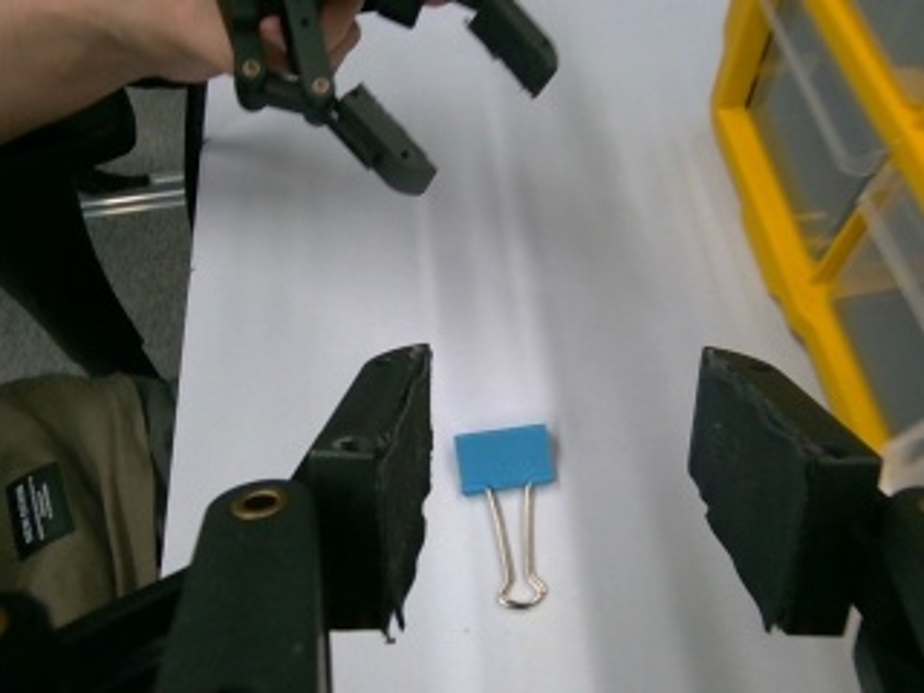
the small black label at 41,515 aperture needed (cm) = 3
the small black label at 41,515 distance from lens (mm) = 339
